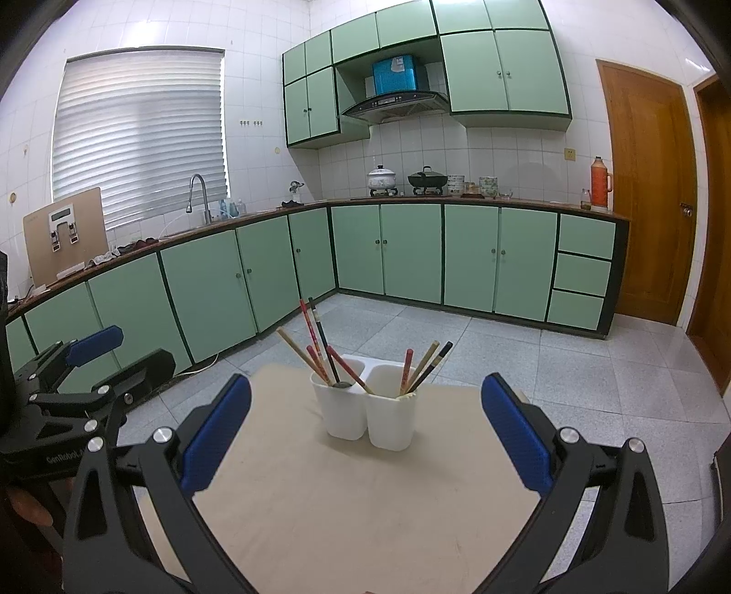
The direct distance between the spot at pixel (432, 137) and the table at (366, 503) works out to 2.36 m.
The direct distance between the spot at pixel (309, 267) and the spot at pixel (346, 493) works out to 1.88 m.
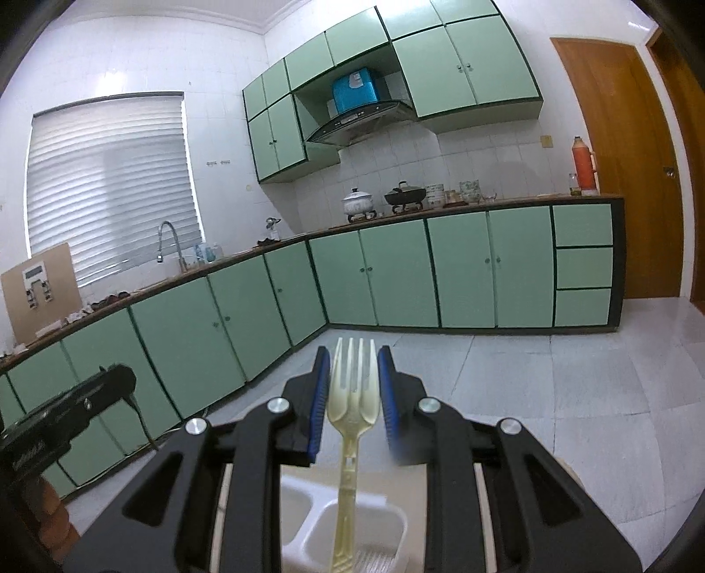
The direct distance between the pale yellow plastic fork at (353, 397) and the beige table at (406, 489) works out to 0.28 m.
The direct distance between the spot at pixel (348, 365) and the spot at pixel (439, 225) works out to 1.46 m.
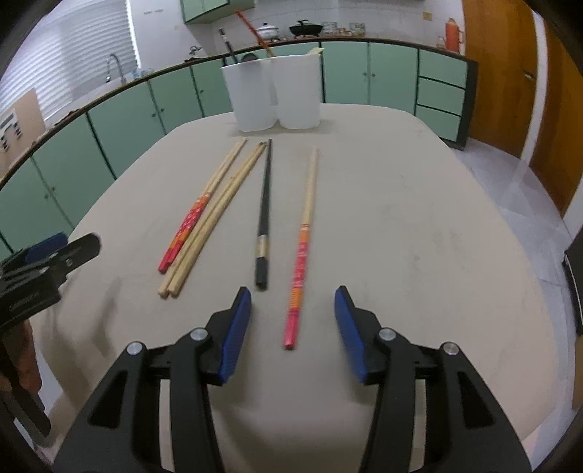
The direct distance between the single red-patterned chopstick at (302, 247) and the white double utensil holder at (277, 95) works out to 0.27 m.
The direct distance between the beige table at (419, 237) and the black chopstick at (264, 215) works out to 0.12 m.
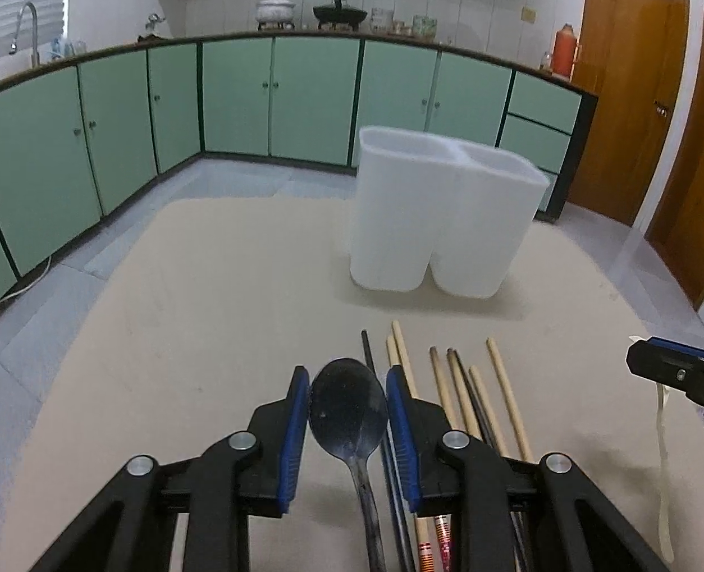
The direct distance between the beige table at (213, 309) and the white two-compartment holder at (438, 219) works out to 0.19 m.
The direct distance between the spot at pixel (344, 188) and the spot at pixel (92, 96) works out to 1.27 m.
